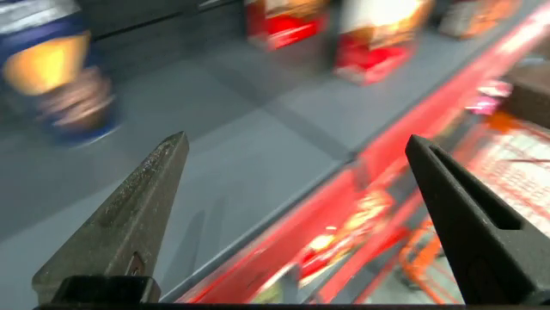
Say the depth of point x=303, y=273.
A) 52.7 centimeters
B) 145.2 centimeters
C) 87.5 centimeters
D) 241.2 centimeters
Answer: A
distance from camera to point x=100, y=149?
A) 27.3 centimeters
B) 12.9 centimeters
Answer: A
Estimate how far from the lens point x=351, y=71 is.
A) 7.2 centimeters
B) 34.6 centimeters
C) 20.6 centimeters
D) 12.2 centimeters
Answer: B
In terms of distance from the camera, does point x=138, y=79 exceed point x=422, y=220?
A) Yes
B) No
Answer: B
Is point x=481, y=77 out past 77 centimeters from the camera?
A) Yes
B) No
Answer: B
